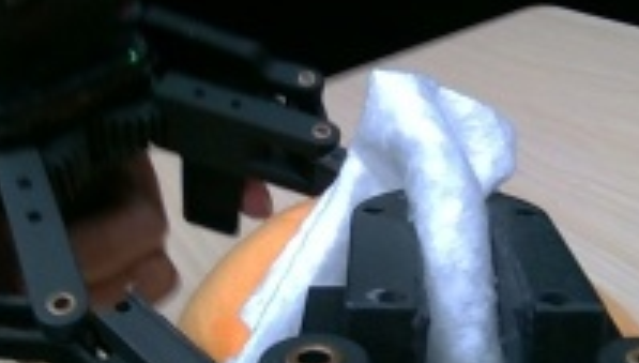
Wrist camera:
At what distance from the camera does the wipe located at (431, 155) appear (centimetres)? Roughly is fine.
Depth: 10 centimetres.

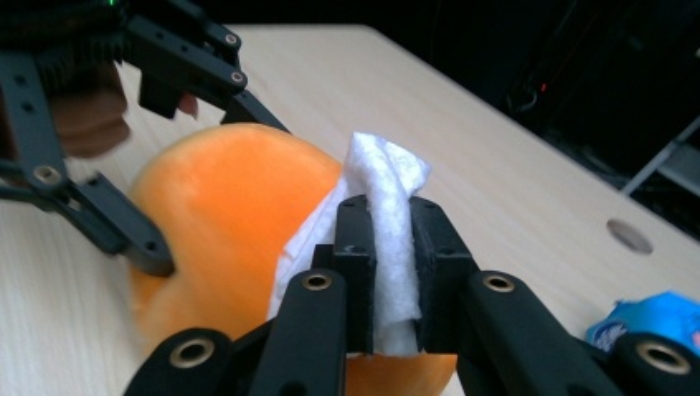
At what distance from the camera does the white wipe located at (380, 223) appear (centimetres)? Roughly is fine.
Depth: 9 centimetres.

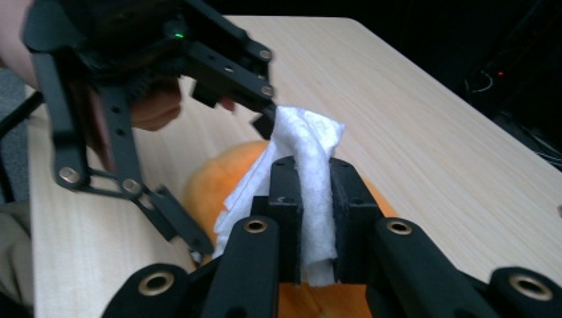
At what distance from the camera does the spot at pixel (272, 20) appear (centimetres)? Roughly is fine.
Depth: 56 centimetres.

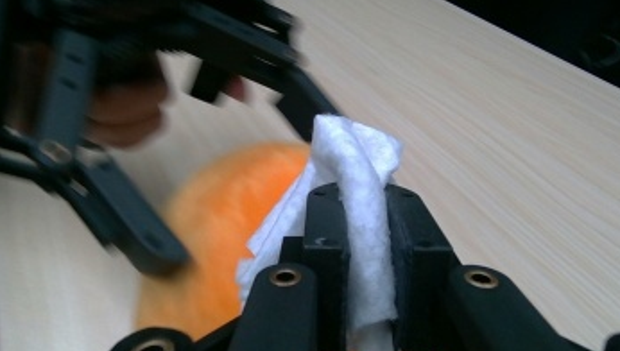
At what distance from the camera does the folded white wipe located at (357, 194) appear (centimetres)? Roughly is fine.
Depth: 9 centimetres.

